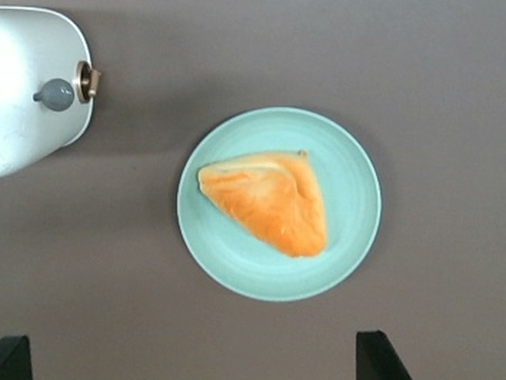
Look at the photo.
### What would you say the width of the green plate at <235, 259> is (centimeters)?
20.1cm

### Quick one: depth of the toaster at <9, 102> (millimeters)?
391mm

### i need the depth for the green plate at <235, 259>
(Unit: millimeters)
570mm

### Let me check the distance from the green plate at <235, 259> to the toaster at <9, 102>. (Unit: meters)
0.284m

